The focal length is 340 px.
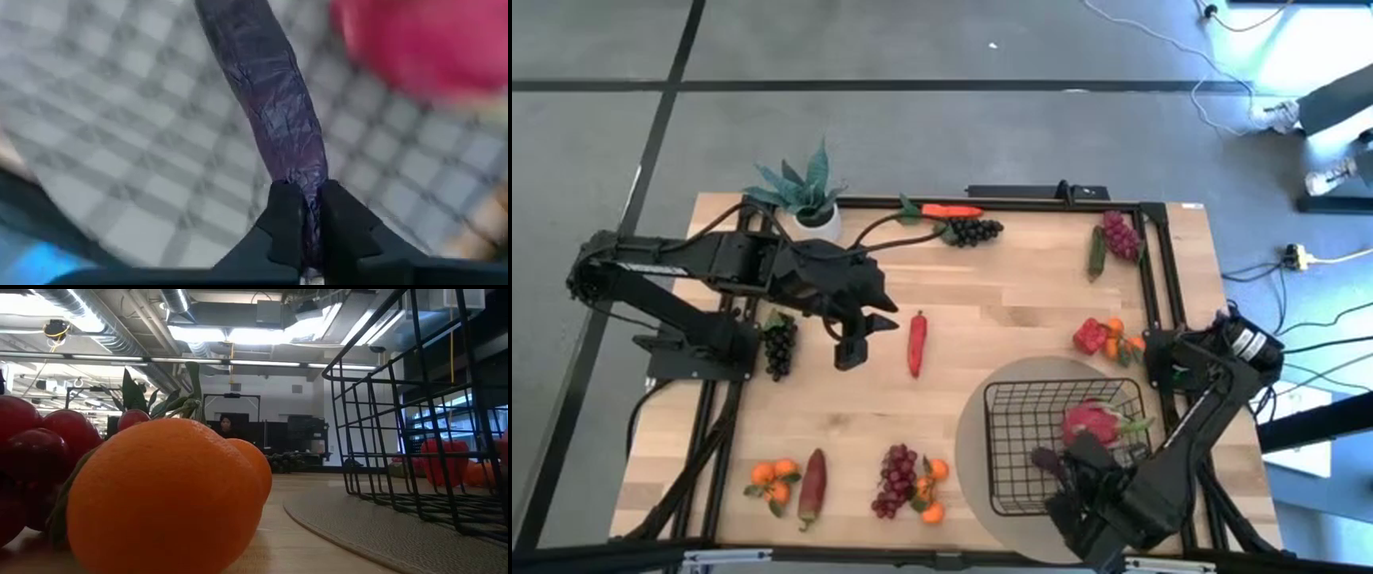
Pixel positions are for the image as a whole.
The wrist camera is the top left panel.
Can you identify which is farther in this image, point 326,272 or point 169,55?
point 169,55

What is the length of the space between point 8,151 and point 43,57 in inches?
2.77

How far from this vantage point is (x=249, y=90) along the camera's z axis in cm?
12.7

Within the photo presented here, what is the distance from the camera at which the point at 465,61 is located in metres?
0.12

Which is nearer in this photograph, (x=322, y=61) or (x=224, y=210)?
(x=322, y=61)

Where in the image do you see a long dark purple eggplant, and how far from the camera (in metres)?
[257, 77], 0.128 metres

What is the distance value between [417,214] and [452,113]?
7.7 cm

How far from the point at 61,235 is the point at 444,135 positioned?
0.27m

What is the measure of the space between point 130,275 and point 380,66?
0.15m

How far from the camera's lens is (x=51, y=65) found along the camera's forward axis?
8.53 inches

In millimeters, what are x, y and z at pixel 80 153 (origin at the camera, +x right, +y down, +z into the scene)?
(-116, 8, 228)

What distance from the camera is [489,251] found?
245 millimetres

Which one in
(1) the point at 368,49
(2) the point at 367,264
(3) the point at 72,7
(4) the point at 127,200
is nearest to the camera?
(2) the point at 367,264

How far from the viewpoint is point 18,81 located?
0.22 metres

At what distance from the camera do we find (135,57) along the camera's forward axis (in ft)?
0.70

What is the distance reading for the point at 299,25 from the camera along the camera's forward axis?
0.21 m

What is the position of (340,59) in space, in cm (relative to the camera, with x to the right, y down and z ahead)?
(5.7, -5.4, 21.4)

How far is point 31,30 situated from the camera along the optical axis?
213 mm
